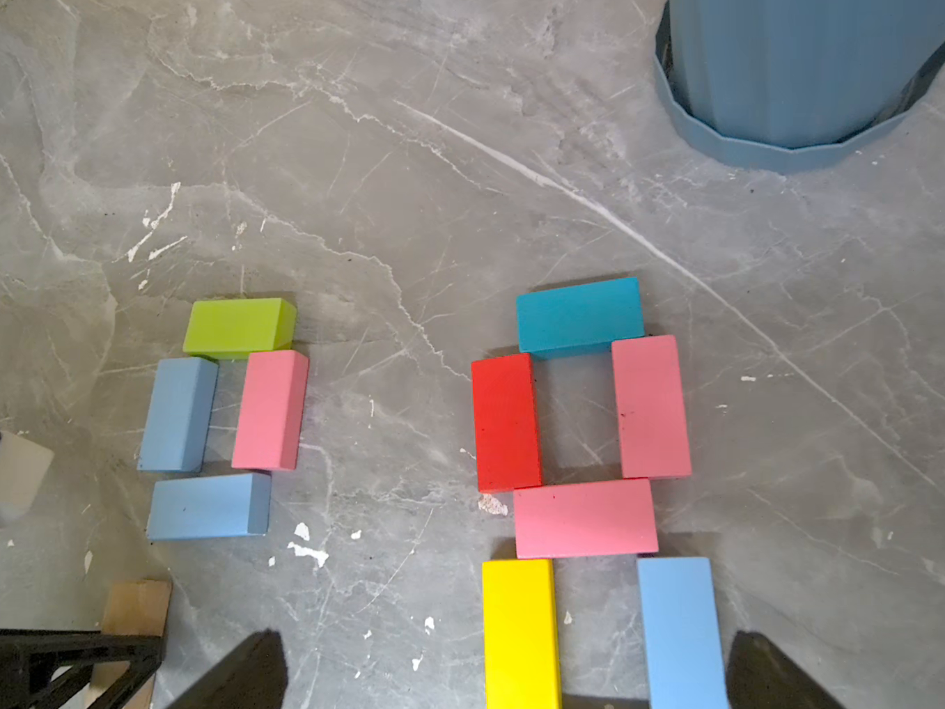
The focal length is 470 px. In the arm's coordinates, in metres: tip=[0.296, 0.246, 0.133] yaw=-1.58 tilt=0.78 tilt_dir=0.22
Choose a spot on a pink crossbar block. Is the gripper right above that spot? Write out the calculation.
Pink crossbar block: at (576, 519)
Spot straight below the gripper: (556, 599)
Offset right in the image ~ 0.010 m
Offset up in the image ~ 0.030 m
Image right, in the arm's axes = (cos(yaw), sin(yaw)) = (cos(-1.58), sin(-1.58)) = (-0.009, -1.000)
Image up, in the arm's axes = (-sin(yaw), cos(yaw)) = (1.000, -0.009)
Move = offset right * image right + offset up * image up = 0.010 * (-0.009, -1.000) + 0.030 * (1.000, -0.009) = (0.030, -0.010) m
New position = tip + move = (0.296, 0.246) + (0.030, -0.010) = (0.326, 0.236) m
Length of the move = sqrt(0.030**2 + (-0.010)**2) = 0.032 m
Lined up (within 0.02 m)? 0.032 >= 0.02, so no
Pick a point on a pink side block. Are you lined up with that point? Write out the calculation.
Pink side block: at (645, 365)
Spot straight below the gripper: (556, 599)
Offset right in the image ~ 0.043 m
Offset up in the image ~ 0.093 m
Image right, in the arm's axes = (cos(yaw), sin(yaw)) = (cos(-1.58), sin(-1.58)) = (-0.009, -1.000)
Image up, in the arm's axes = (-sin(yaw), cos(yaw)) = (1.000, -0.009)
Move = offset right * image right + offset up * image up = 0.043 * (-0.009, -1.000) + 0.093 * (1.000, -0.009) = (0.093, -0.044) m
New position = tip + move = (0.296, 0.246) + (0.093, -0.044) = (0.389, 0.202) m
Length of the move = sqrt(0.093**2 + (-0.044)**2) = 0.103 m
Lined up (within 0.02 m)? 0.103 >= 0.02, so no
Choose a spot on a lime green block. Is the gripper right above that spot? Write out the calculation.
Lime green block: at (237, 328)
Spot straight below the gripper: (556, 599)
Offset right in the image ~ -0.176 m
Offset up in the image ~ 0.128 m
Image right, in the arm's axes = (cos(yaw), sin(yaw)) = (cos(-1.58), sin(-1.58)) = (-0.009, -1.000)
Image up, in the arm's axes = (-sin(yaw), cos(yaw)) = (1.000, -0.009)
Move = offset right * image right + offset up * image up = -0.176 * (-0.009, -1.000) + 0.128 * (1.000, -0.009) = (0.130, 0.175) m
New position = tip + move = (0.296, 0.246) + (0.130, 0.175) = (0.426, 0.421) m
Length of the move = sqrt(0.130**2 + 0.175**2) = 0.218 m
Lined up (within 0.02 m)? 0.218 >= 0.02, so no
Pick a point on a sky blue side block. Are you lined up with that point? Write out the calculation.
Sky blue side block: at (683, 647)
Spot straight below the gripper: (556, 599)
Offset right in the image ~ 0.049 m
Offset up in the image ~ -0.015 m
Image right, in the arm's axes = (cos(yaw), sin(yaw)) = (cos(-1.58), sin(-1.58)) = (-0.009, -1.000)
Image up, in the arm's axes = (-sin(yaw), cos(yaw)) = (1.000, -0.009)
Move = offset right * image right + offset up * image up = 0.049 * (-0.009, -1.000) + (-0.015) * (1.000, -0.009) = (-0.015, -0.049) m
New position = tip + move = (0.296, 0.246) + (-0.015, -0.049) = (0.281, 0.197) m
Length of the move = sqrt((-0.015)**2 + (-0.049)**2) = 0.051 m
Lined up (within 0.02 m)? 0.051 >= 0.02, so no
